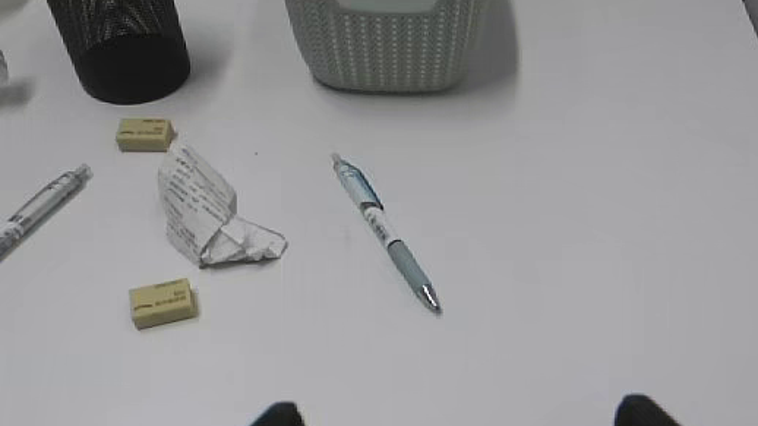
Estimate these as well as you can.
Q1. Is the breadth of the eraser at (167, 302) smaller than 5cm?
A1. Yes.

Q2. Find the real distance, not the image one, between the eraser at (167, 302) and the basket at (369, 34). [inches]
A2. Approx. 8.9in.

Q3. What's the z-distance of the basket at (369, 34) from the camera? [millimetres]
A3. Approx. 488mm.

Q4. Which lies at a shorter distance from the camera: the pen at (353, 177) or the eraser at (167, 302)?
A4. The eraser.

